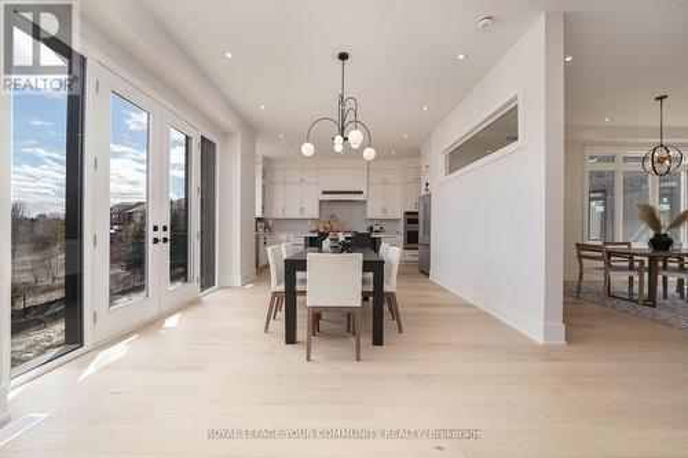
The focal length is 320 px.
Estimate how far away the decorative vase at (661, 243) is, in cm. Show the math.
Endpoints: (648, 242), (673, 242)
True span ≈ 33.3 cm
Apparent span = 673 - 648 = 25 px
Depth = focal length × true span / apparent span = 320 × 33.3 / 25 = 426.2 cm
